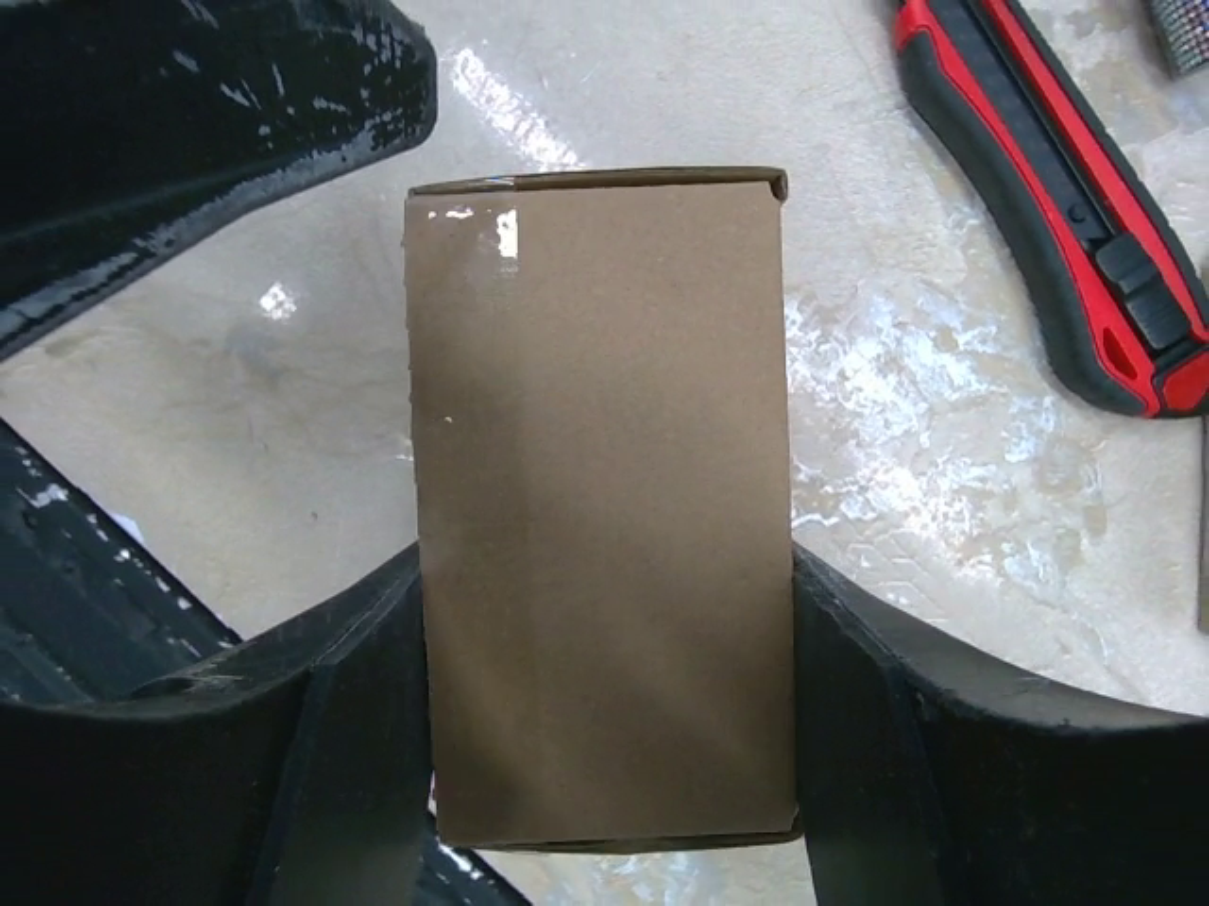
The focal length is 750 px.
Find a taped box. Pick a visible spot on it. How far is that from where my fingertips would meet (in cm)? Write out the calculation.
Where the fingertips would meet: pixel (612, 554), depth ≈ 14.9 cm
Taped box: pixel (597, 316), depth ≈ 11.7 cm
Forward = object depth - fingertip depth = 11.7 - 14.9 = -3.2 cm
Right of the fingertips ≈ -0.2 cm
Down from the fingertips ≈ -4.1 cm
Distance = √(forward² + right² + down²) = √((-3.2)² + (-0.2)² + (-4.1)²) = 5.2 cm
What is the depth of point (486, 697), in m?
0.119
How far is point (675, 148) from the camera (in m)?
0.217
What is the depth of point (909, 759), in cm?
7.6
